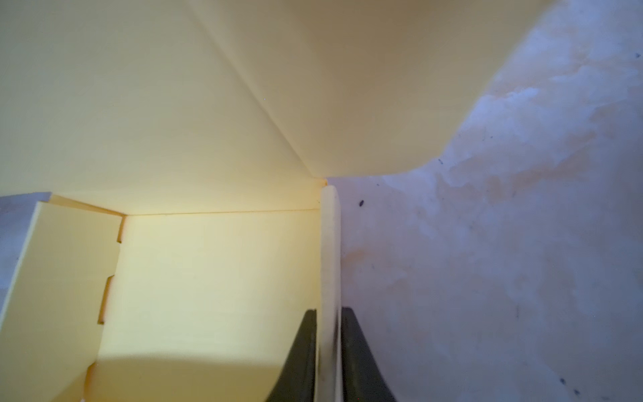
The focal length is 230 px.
How far is point [166, 218] from where the picture was taken? -> 145 mm
From where the camera sits, does the box at pixel [208, 278] lie nearer than point [545, 268]? -> no
Compare point [582, 352] with point [213, 144]: which one is closer to the camera? -> point [213, 144]
I want to know how far point [119, 209] is from the box at pixel [208, 278]. -> 71 mm
